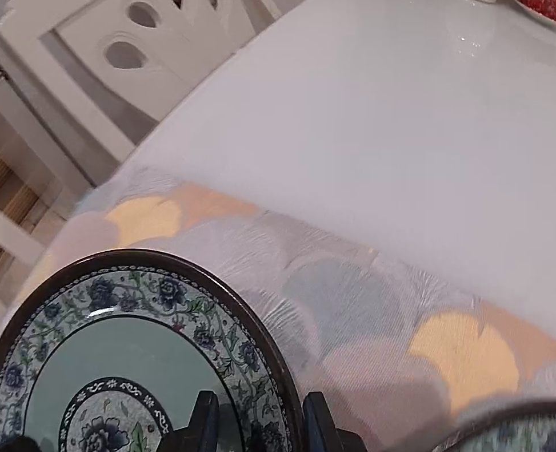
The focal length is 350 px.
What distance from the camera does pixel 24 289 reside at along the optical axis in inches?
7.25

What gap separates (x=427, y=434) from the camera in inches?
4.59

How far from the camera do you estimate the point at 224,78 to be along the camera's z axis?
1.003 feet

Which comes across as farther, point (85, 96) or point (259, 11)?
point (259, 11)

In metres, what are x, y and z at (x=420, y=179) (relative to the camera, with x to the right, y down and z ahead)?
(0.086, -0.032, 0.203)

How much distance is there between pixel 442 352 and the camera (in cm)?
13.6

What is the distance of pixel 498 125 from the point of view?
0.757 ft

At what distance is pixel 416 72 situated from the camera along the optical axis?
0.278 metres

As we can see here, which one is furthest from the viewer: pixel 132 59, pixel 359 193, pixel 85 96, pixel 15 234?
pixel 132 59

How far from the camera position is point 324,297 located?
0.158 m

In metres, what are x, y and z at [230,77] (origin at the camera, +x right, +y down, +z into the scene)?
(-0.041, -0.140, 0.304)

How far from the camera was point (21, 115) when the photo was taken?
619 millimetres

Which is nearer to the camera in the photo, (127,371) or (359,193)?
(127,371)

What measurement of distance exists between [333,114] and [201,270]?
6.71 inches

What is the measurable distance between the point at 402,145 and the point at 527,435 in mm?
182

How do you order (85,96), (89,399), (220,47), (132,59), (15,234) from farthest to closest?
(220,47)
(132,59)
(85,96)
(15,234)
(89,399)

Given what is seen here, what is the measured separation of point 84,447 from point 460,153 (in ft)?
0.897

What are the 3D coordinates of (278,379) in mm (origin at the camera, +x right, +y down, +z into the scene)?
(0, 50, 108)

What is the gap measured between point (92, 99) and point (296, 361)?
1.063ft

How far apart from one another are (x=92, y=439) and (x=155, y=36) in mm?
404

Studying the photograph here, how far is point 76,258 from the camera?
0.192m

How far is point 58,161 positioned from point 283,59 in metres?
0.705

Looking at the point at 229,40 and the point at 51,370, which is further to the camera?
the point at 229,40
